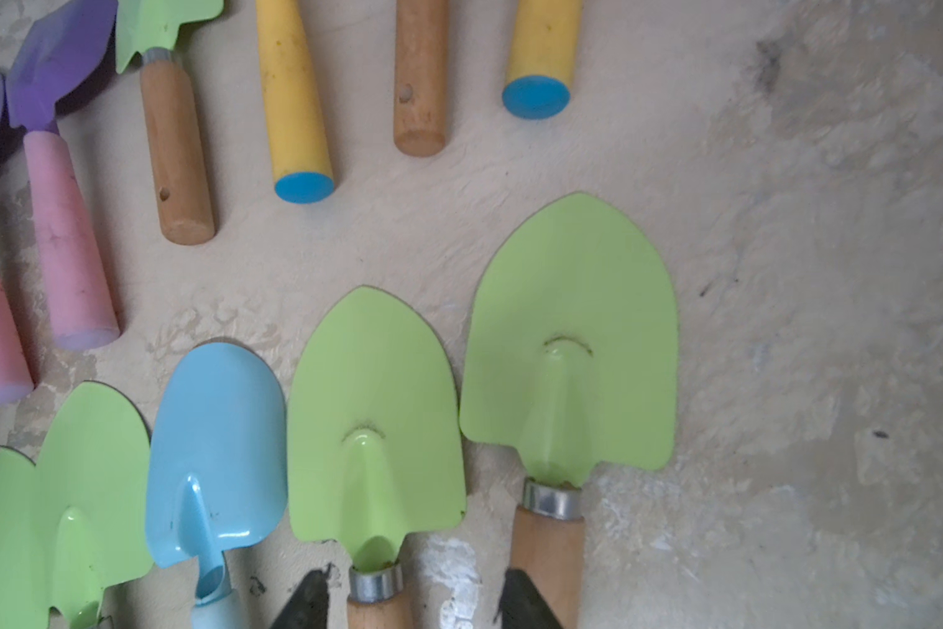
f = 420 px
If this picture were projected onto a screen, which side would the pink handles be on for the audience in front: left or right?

Left

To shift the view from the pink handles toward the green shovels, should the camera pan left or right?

Right

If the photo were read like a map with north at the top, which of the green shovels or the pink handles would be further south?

The green shovels

